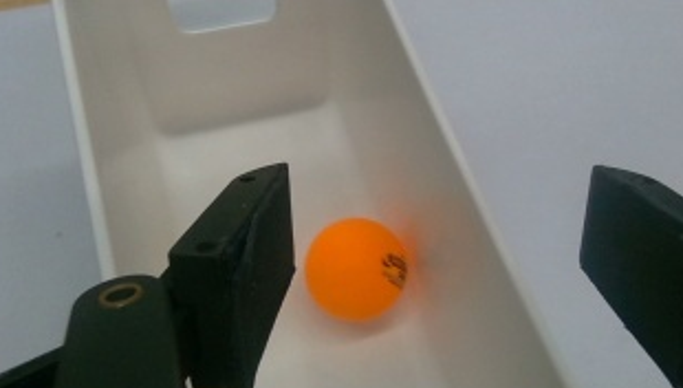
Prompt: Depth to the point at [604, 270], please. Report lengths in cm.
Response: 9.2 centimetres, roughly.

Prompt: What is the distance between the long white plastic bin at [197, 69] and the small orange ball at [358, 267], measured point to point in cm?
Response: Estimated: 11.1 centimetres.

Prompt: Identify whichever of the point at [320, 223] and the small orange ball at [358, 267] lies farther from the camera.
Response: My answer is the point at [320, 223].

Prompt: I want to know how far the long white plastic bin at [197, 69] is from the camera. Report lengths in cm.
Response: Close to 21.5 centimetres.

Prompt: Could you check if the point at [236, 294] is closer to the camera than 20 centimetres? Return a boolean.
Response: True

